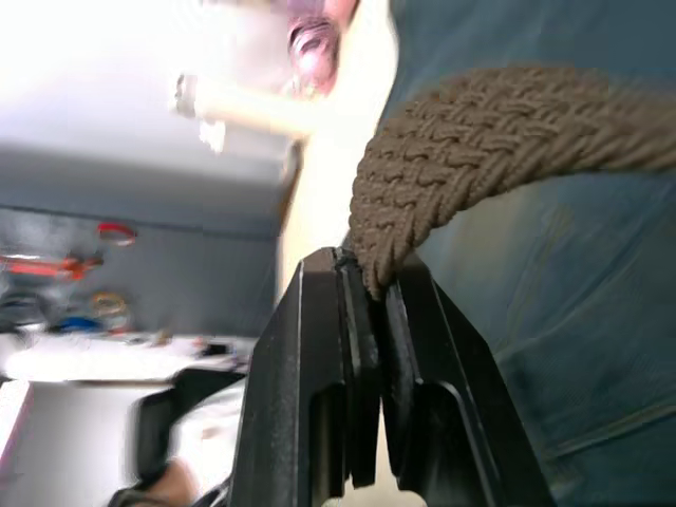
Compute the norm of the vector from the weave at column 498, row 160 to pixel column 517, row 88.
1.4 cm
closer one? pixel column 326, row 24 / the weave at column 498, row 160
the weave at column 498, row 160
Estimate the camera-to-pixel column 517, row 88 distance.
6.8 cm
